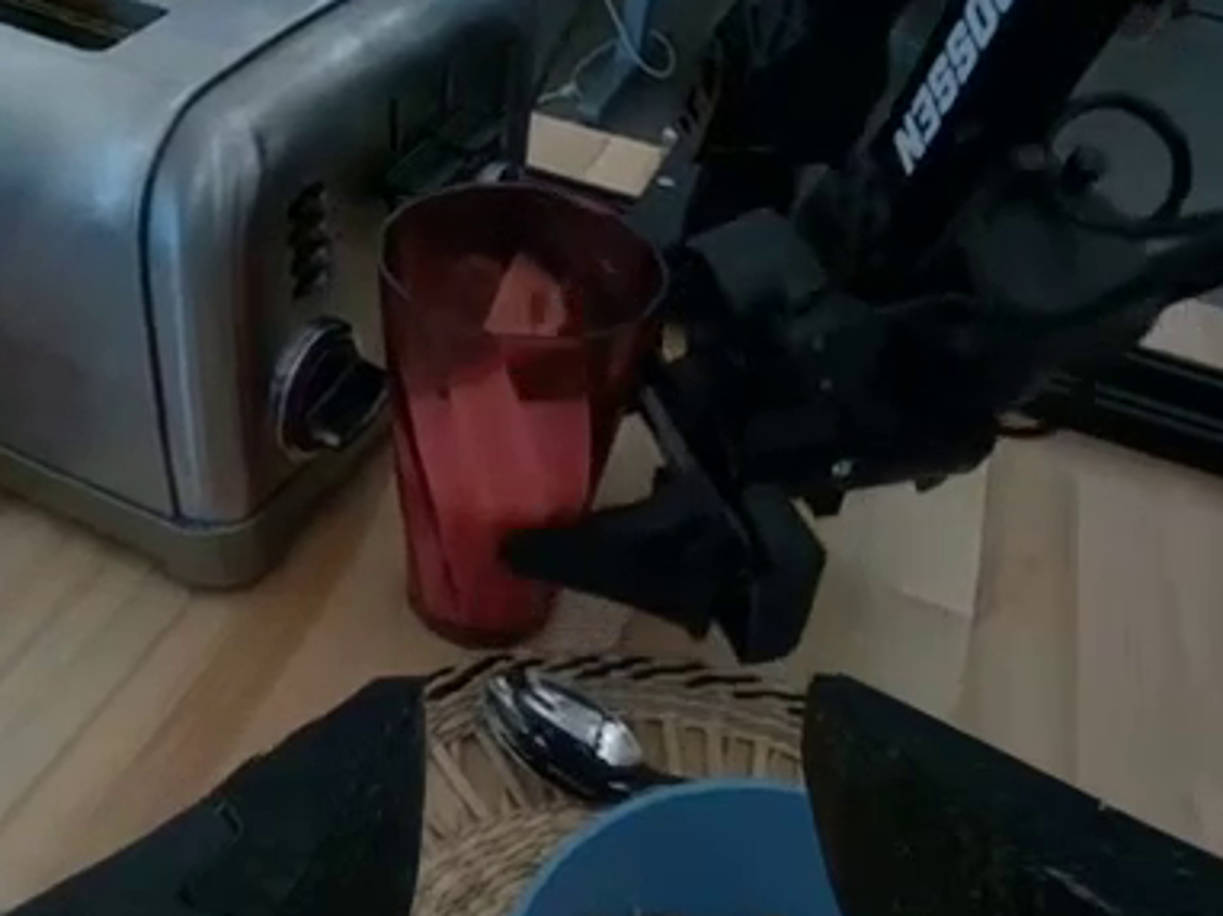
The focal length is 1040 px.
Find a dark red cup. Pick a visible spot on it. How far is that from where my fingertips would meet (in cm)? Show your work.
Where the fingertips would meet: at (634, 731), depth ≈ 11.0 cm
Dark red cup: at (520, 270), depth ≈ 35.3 cm
Forward = object depth - fingertip depth = 35.3 - 11.0 = 24.3 cm
Right of the fingertips ≈ -1.6 cm
Down from the fingertips ≈ -11.4 cm
Total distance = √(forward² + right² + down²) = √(24.3² + (-1.6)² + (-11.4)²) = 26.9 cm
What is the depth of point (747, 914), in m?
0.311
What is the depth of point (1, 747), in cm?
35.3
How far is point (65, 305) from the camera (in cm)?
34.4
